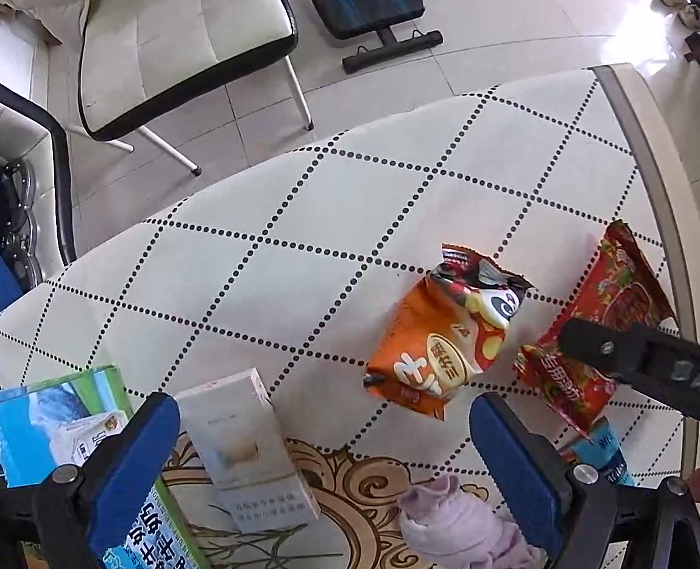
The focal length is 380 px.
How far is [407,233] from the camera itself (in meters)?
0.202

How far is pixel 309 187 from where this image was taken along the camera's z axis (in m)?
0.203

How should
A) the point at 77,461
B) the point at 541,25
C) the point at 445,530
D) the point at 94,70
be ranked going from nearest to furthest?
1. the point at 77,461
2. the point at 445,530
3. the point at 94,70
4. the point at 541,25

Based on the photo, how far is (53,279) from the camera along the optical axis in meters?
0.210

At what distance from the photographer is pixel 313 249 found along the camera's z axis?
0.669 ft

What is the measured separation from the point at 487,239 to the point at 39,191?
0.781 meters

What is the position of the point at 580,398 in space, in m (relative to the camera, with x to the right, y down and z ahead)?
(0.132, 0.063, 0.174)

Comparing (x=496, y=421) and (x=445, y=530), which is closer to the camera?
(x=496, y=421)

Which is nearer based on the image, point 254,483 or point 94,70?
point 254,483

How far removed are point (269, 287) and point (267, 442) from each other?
91mm

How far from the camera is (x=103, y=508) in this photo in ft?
0.190

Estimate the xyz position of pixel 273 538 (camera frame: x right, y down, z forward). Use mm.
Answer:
(-49, 176, 210)

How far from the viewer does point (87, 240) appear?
96.7 centimetres

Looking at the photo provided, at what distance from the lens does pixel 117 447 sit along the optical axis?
75 mm

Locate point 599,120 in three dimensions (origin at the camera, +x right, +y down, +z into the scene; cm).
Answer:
(17.4, -11.2, 19.5)

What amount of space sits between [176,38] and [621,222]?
0.704 metres

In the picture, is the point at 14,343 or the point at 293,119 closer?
the point at 14,343

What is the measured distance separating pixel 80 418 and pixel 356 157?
215 millimetres

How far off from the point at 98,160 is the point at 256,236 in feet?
3.713

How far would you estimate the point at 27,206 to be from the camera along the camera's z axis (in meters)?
0.516

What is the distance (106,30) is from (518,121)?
80.2 cm

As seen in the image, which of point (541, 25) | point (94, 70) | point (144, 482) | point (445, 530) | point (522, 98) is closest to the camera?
point (144, 482)

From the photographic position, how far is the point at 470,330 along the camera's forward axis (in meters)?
0.157
